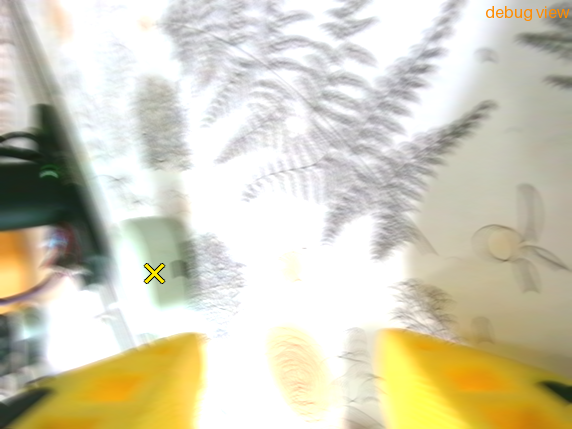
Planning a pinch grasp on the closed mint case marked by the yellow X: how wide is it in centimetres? 3.7 centimetres.
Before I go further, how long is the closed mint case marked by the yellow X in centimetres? 5.7 centimetres.
